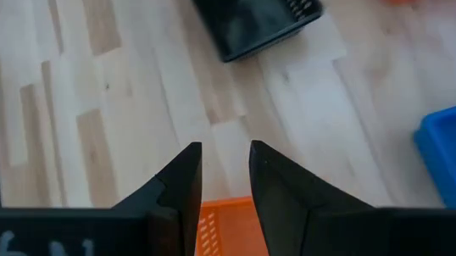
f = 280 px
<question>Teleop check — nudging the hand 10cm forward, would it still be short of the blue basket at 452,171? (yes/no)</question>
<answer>No.</answer>
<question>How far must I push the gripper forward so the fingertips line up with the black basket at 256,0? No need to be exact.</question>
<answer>Approximately 27cm.</answer>
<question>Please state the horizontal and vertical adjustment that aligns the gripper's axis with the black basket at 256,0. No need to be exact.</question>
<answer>Right: 6cm and up: 6cm.</answer>
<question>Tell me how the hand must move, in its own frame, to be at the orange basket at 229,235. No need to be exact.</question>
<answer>Right: 2cm, down: 19cm and forward: 14cm.</answer>
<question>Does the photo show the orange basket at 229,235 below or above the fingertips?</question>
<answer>Below.</answer>
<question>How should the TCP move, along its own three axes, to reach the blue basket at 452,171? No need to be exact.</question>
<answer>Right: 19cm, down: 7cm and forward: 8cm.</answer>
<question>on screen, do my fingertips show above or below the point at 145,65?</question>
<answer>Below.</answer>
